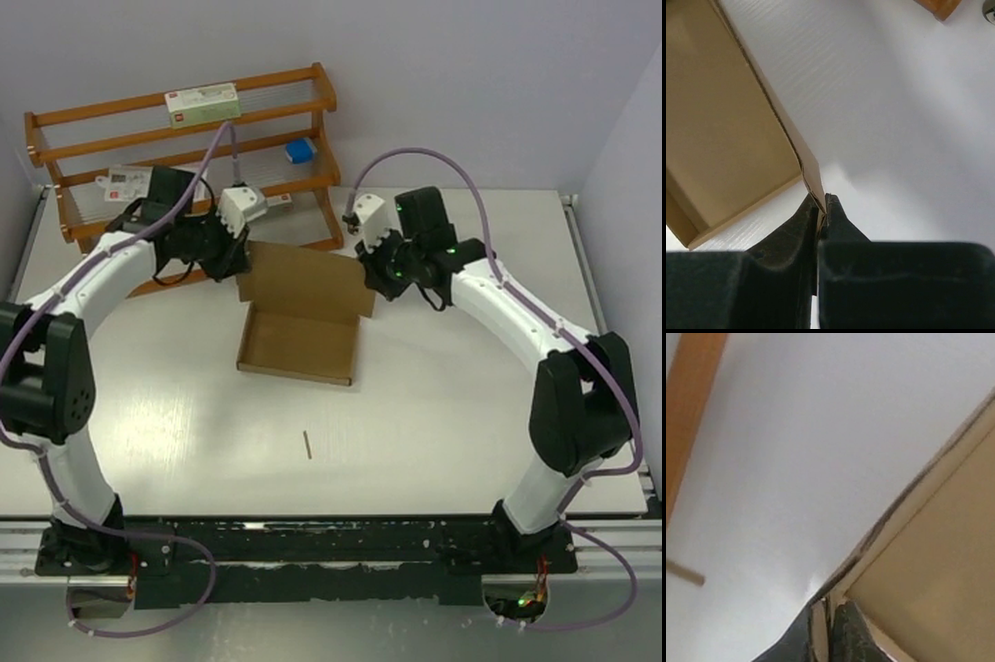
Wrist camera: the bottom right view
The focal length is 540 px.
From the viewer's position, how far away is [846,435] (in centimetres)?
28.1

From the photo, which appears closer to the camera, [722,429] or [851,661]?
[851,661]

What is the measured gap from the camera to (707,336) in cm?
26.4

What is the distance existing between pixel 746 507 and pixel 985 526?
121 mm

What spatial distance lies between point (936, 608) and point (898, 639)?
0.03 metres

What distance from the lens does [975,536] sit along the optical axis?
0.27 meters

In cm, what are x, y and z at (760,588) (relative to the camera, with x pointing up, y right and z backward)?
(-4.7, -3.5, -27.4)

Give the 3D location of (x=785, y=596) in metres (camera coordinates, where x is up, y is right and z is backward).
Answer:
(-0.051, -0.023, -0.274)

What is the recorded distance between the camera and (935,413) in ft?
0.93

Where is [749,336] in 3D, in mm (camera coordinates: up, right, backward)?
(82, -41, -287)

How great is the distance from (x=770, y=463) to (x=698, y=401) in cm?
4.6

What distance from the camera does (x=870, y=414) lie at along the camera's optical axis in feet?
0.93

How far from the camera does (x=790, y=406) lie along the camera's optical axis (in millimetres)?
283

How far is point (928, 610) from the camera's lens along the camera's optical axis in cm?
26.5

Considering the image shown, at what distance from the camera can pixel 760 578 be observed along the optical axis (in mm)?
275

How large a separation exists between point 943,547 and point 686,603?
133 millimetres

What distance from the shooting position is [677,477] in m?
0.26

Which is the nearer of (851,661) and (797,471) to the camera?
(851,661)

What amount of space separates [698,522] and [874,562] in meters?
0.09

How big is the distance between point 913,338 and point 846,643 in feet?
0.71
